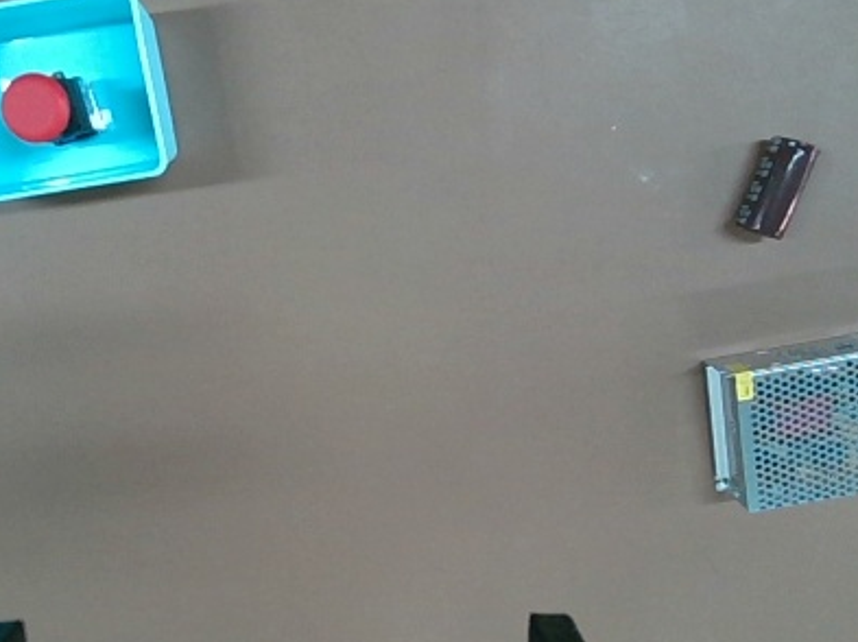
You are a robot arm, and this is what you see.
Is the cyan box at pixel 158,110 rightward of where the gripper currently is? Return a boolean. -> False
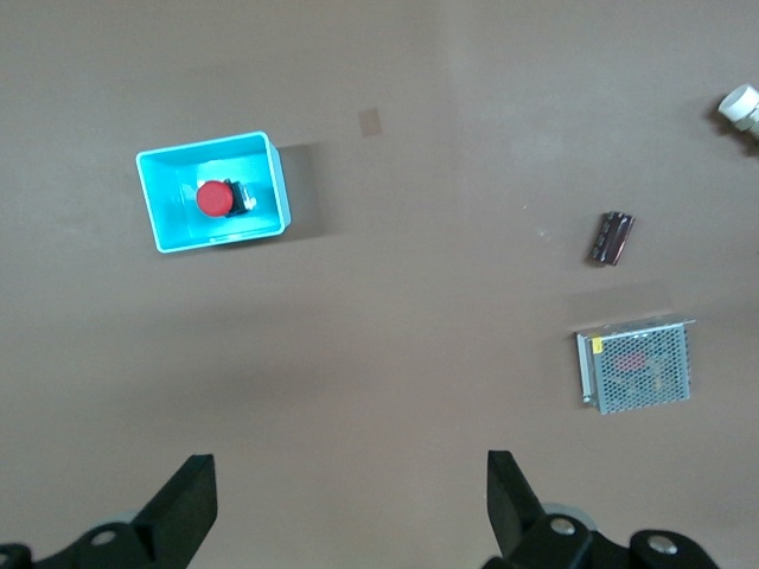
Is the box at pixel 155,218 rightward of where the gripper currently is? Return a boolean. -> False
